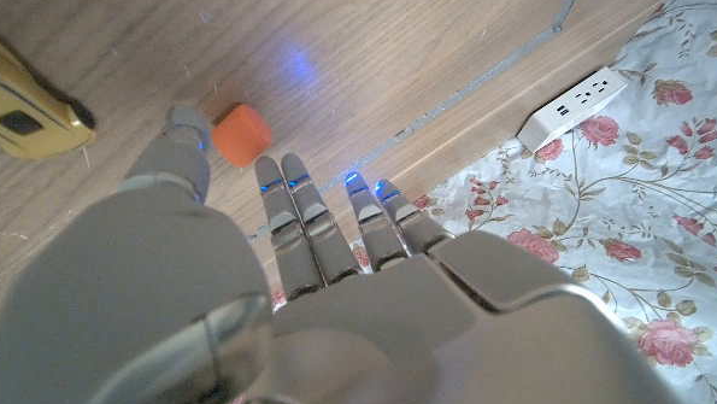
Give me the direct distance from the small orange cap at [242, 132] to the spot at pixel [454, 35]. -> approx. 17.4 cm
Find the distance between the spot at pixel [122, 170] and the camera. -> approx. 15.0 cm
How far is the spot at pixel [122, 170] from the spot at pixel [247, 52]? -> approx. 9.8 cm
Which is farther out, the small orange cap at [242, 132] or the spot at pixel [589, 41]? -> the spot at pixel [589, 41]
Give me the range from the camera to the spot at pixel [601, 23]. -> approx. 33.4 cm
Is it the spot at pixel [247, 52] or the spot at pixel [557, 191] that's closer to the camera? -> the spot at pixel [247, 52]
Between the spot at pixel [454, 35] and the spot at pixel [493, 91], what's closest to the camera? -> the spot at pixel [454, 35]
